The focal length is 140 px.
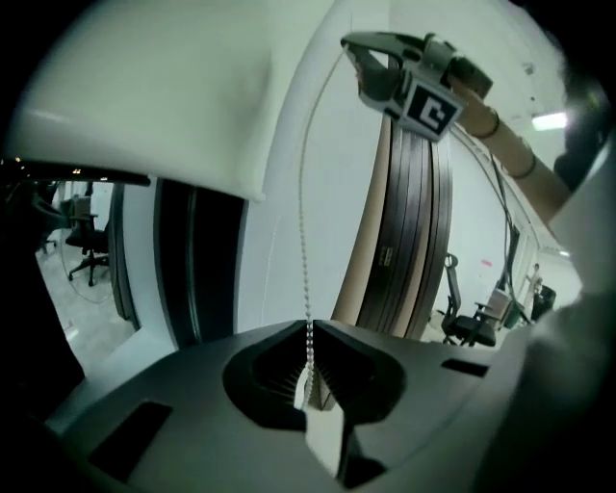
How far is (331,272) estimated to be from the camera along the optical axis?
1.110 ft

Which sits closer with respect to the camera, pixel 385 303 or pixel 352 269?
pixel 352 269

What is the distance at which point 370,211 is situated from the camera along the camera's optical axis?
1.192 ft

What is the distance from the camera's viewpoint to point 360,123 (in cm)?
25.5

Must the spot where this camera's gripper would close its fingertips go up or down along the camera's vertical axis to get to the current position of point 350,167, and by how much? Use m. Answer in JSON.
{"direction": "up", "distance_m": 0.226}

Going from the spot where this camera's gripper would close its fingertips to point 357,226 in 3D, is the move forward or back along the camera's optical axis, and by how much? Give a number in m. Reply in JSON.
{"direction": "forward", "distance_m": 0.208}

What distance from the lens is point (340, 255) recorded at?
331mm

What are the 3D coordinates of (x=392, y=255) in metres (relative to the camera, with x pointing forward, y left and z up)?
(0.421, -0.257, -0.026)

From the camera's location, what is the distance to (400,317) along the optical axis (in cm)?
57.1

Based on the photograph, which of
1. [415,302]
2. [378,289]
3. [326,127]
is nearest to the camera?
[326,127]

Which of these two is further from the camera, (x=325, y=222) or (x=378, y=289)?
(x=378, y=289)

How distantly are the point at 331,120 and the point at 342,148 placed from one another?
0.068 metres

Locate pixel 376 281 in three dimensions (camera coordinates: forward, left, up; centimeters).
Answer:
(43.5, -21.2, -11.0)

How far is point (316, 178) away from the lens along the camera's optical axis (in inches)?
10.92

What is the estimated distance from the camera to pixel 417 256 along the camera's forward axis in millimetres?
520

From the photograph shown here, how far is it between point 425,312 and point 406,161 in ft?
2.305

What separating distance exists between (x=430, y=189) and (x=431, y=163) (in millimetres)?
110

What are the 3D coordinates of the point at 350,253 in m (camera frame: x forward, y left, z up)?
(0.335, -0.095, -0.015)

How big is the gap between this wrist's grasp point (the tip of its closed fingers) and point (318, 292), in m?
0.240

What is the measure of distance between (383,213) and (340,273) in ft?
0.696

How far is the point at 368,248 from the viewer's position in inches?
15.32

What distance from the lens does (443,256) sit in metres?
0.531

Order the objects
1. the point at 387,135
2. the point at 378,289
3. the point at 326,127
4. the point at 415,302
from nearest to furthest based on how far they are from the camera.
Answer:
the point at 326,127 < the point at 387,135 < the point at 378,289 < the point at 415,302

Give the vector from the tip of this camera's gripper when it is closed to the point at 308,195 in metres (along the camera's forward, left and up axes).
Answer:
(0.173, 0.012, 0.158)

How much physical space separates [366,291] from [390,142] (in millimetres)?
455

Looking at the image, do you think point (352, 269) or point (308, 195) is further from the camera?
point (352, 269)

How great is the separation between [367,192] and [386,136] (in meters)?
0.204
